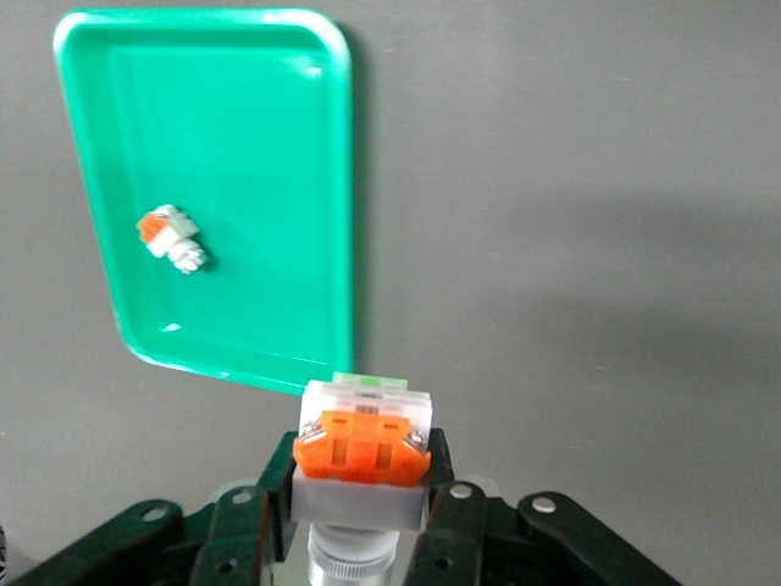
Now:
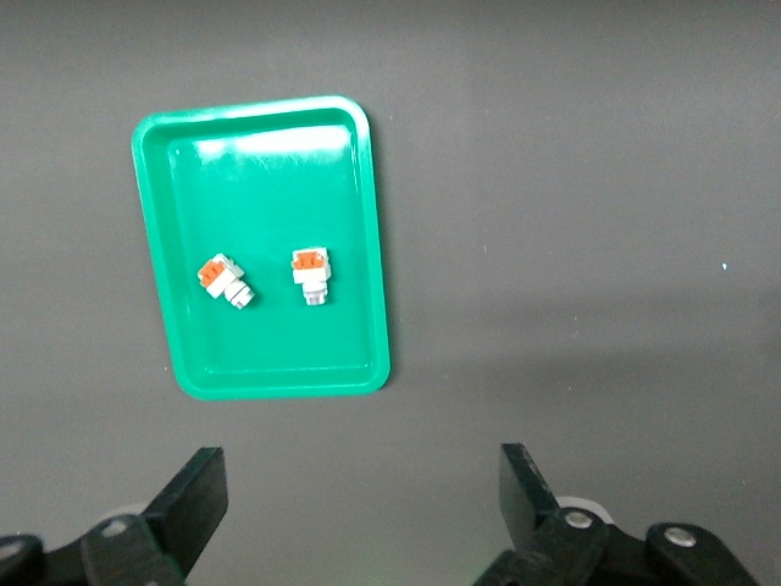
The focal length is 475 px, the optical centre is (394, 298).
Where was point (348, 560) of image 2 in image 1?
[297, 544]
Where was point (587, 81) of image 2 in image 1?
[706, 22]
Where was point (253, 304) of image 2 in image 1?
[206, 269]
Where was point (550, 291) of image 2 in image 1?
[573, 327]
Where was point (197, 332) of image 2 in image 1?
[146, 287]
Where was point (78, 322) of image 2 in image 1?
[31, 250]
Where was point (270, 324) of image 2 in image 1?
[224, 293]
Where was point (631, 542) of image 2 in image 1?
on the gripper
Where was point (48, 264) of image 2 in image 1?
out of view
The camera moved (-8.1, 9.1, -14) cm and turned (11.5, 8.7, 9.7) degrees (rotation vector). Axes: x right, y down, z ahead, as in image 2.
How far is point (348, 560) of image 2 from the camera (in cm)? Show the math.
Same point in image 1: (297, 544)
Lens distortion: small
Without the rotation = (297, 544) rotated by (-11.5, -8.7, -9.7) degrees = (260, 718)
Disparity in y = 718 − 560 = 158 px
Pixels from centre = 718 − 298 = 420 px
Depth = (focal length × move down − pixels from centre × move ahead) ÷ disparity = (475 × 9.1 − 420 × (-14)) ÷ 158 = (4322.5 − (-5880)) ÷ 158 = 10202.5 ÷ 158 = 64.6 cm
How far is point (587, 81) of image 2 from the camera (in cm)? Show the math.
Same point in image 1: (706, 22)
Lens distortion: small
Without the rotation = (706, 22) rotated by (-11.5, -8.7, -9.7) degrees = (555, 118)
Disparity in y = 118 − 81 = 37 px
Pixels from centre = 118 − 298 = -180 px
Depth = (focal length × move down − pixels from centre × move ahead) ÷ disparity = (475 × 9.1 − (-180) × (-14)) ÷ 37 = (4322.5 − 2520) ÷ 37 = 1802.5 ÷ 37 = 48.7 cm
